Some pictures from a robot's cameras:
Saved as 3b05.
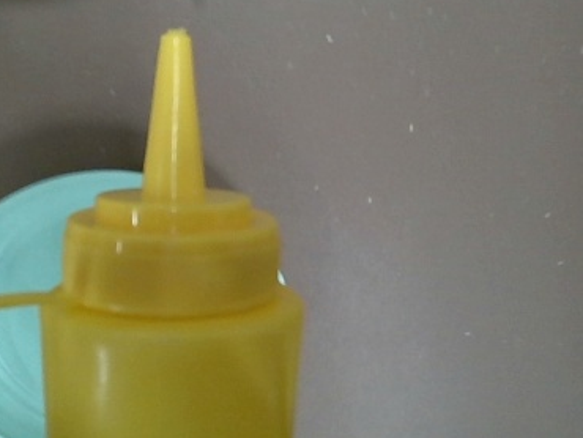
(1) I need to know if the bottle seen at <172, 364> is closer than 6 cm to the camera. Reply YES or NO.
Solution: NO
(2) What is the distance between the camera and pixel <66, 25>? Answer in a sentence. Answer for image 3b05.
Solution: That's 28.9 cm.
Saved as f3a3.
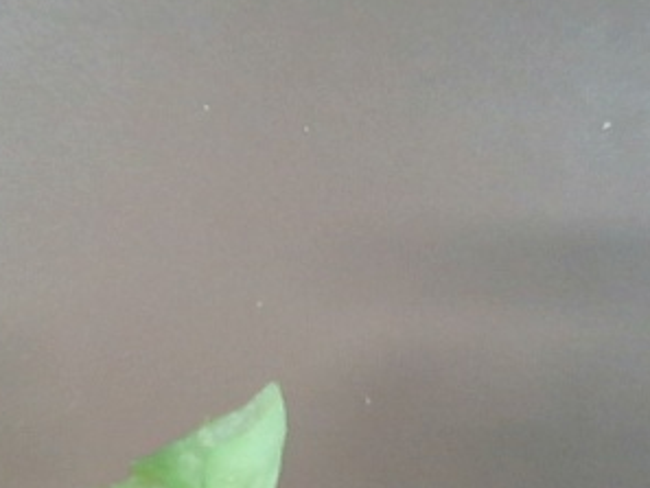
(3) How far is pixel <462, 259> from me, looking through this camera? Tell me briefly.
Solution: Depth: 35.7 cm.
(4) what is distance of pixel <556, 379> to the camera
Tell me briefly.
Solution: Approximately 36.9 cm.
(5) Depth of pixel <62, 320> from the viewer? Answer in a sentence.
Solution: I'd estimate 34.4 cm.
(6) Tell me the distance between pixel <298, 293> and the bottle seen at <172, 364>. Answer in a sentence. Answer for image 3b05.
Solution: That's roughly 28.4 cm.
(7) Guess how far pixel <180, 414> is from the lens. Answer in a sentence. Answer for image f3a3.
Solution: The camera is 35.4 cm from pixel <180, 414>.
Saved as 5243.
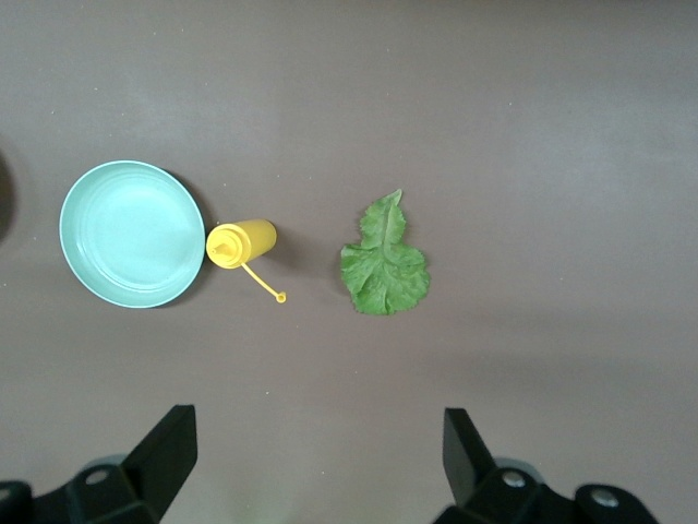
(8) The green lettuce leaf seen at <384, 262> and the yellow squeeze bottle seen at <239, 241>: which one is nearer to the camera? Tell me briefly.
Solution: The yellow squeeze bottle, by the look of it.
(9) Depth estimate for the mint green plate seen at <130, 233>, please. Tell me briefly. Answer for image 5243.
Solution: 58.0 cm from the camera.
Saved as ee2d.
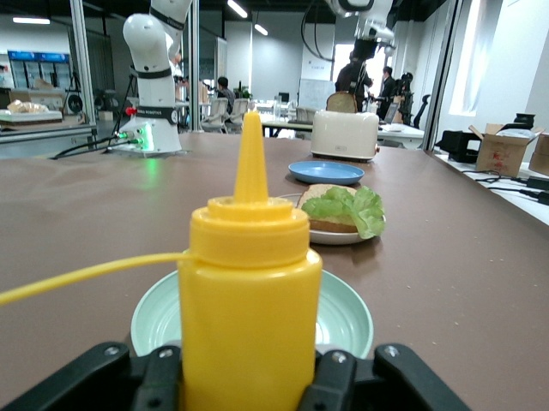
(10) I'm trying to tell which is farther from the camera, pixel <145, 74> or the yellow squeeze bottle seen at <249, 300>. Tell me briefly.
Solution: Pixel <145, 74>.
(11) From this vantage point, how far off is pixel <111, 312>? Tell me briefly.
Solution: Estimated at 30.9 cm.
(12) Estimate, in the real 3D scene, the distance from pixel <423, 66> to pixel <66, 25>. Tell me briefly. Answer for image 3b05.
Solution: Roughly 18.7 cm.
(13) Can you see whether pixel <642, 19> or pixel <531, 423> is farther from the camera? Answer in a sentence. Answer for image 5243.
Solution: It's pixel <531, 423>.
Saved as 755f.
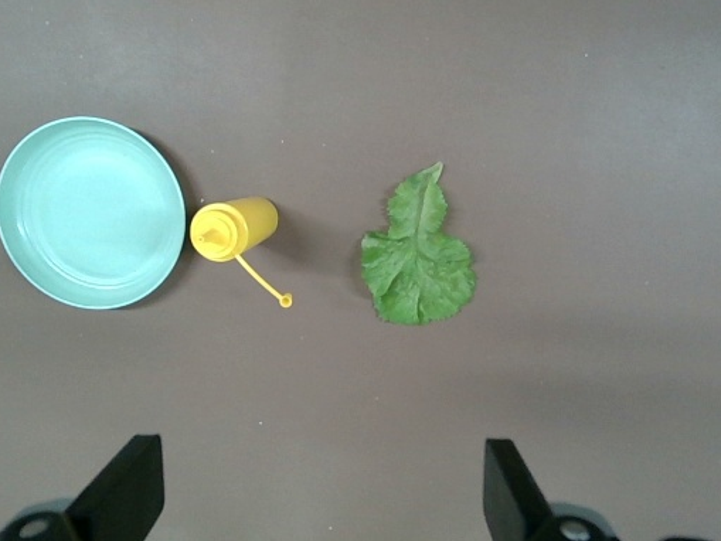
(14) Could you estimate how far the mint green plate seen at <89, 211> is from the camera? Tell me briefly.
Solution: Roughly 57.9 cm from the viewpoint.
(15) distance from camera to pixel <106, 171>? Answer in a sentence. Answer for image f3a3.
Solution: The camera is 33.8 cm from pixel <106, 171>.
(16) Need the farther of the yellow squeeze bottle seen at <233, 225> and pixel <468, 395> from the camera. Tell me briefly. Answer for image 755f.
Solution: Farther: pixel <468, 395>
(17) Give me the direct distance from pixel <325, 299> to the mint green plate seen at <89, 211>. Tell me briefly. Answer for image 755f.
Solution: Straight line: 26.6 cm.
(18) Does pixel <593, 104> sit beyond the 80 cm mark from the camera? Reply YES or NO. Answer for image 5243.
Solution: NO
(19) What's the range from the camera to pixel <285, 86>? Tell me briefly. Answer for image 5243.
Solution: 54.8 cm.
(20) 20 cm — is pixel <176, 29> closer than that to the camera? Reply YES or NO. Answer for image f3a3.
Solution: NO
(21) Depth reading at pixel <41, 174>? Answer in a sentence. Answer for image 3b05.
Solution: It's 31.4 cm away.
